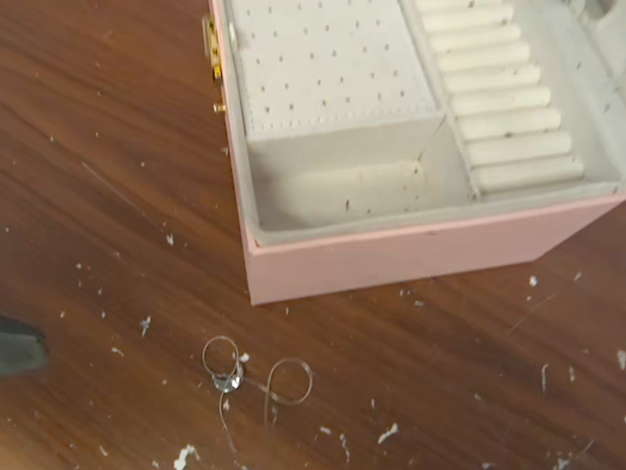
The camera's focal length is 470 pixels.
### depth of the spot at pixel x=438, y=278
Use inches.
11.8 in

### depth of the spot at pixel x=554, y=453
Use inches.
10.7 in

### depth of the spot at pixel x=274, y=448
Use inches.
9.7 in

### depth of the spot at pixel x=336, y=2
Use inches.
10.6 in

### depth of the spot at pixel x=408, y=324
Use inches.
11.2 in

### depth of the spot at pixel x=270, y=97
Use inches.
9.2 in

